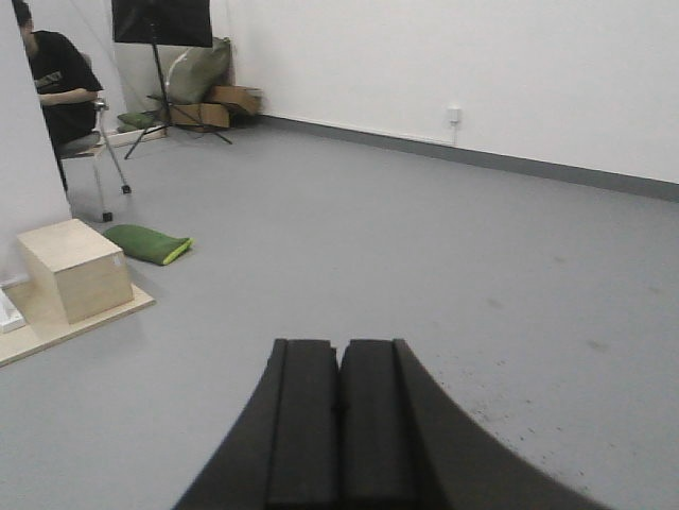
**Tell me the distance between pixel (435, 109) and pixel (528, 431). Report lengths in feet.**
8.5 feet

**Check if pixel (528, 431) is closer to camera than pixel (556, 86). Answer yes or no.**
yes

**How far into the scene is pixel (52, 51), counting from the camera, in feet?**
8.9 feet

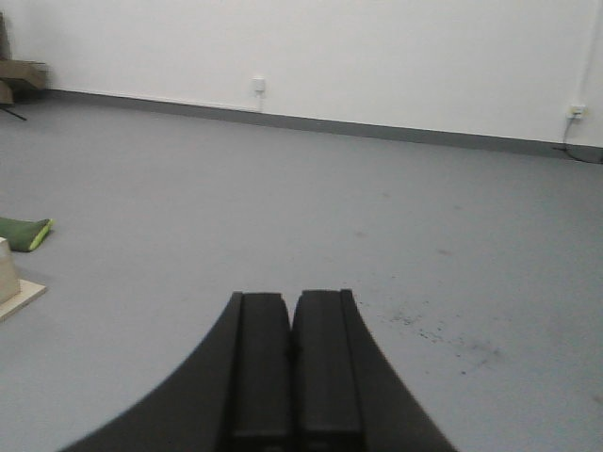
**Tell me the distance between pixel (299, 180) and pixel (482, 128). Report lengths in feet.**
4.4 feet

**Check if pixel (490, 438) is closer to camera than pixel (482, 128). Answer yes or no.**
yes

**How far into the scene is pixel (323, 201), counting from the camera, in feet?**
7.8 feet

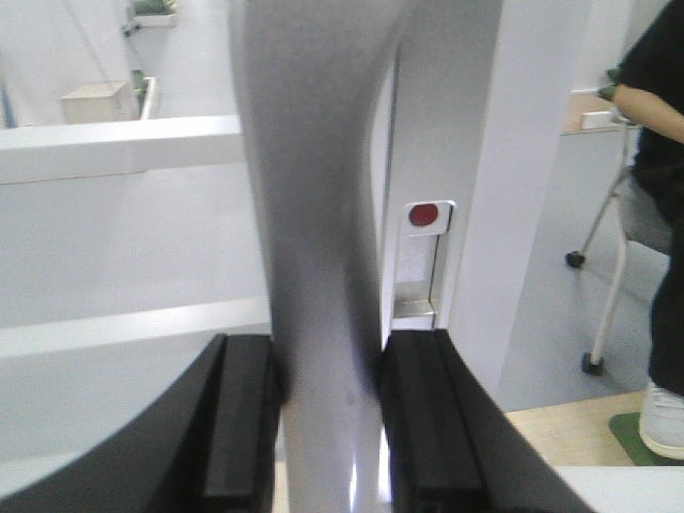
**Tell me the distance between pixel (475, 456) and pixel (638, 102). Report lengths in feet.**
4.4 feet

**Check if pixel (148, 447) is closer to camera than pixel (647, 452). Answer yes or no.**
yes

**How far into the scene is pixel (661, 171), counting from the camera, in feet?**
3.8 feet

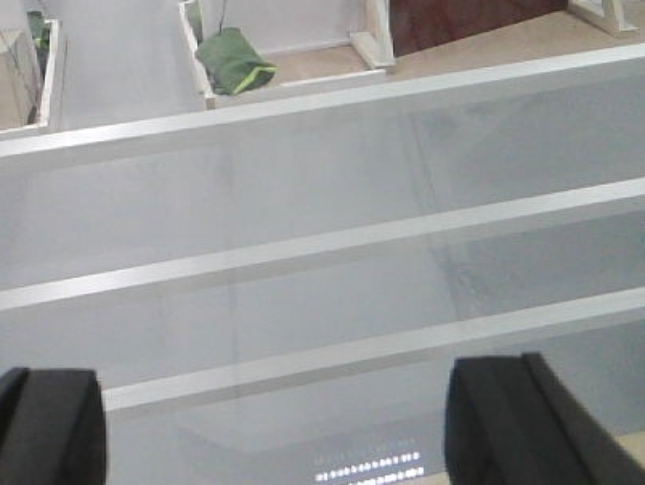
**Tell me the distance between pixel (596, 74) and pixel (616, 236). Report lengths in feet.**
0.3 feet

**Check if pixel (586, 328) is closer to camera than pixel (596, 74). Answer yes or no.**
no

**How far into the scene is pixel (567, 323), counting from the camera, in feet?**
1.3 feet

